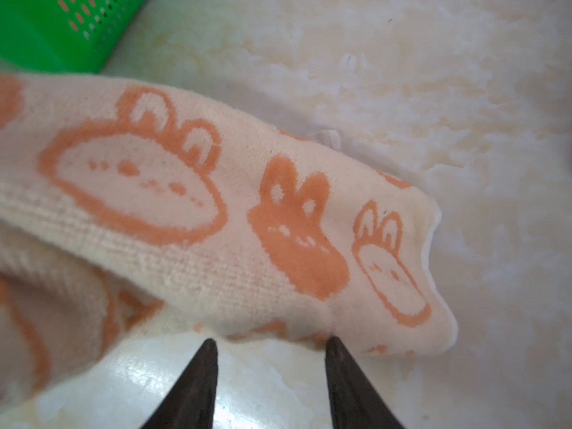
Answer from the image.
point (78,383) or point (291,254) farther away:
point (78,383)
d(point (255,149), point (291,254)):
2.0 in
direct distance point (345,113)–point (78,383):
10.4 in
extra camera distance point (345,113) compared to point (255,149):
3.0 in
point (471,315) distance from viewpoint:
6.3 in
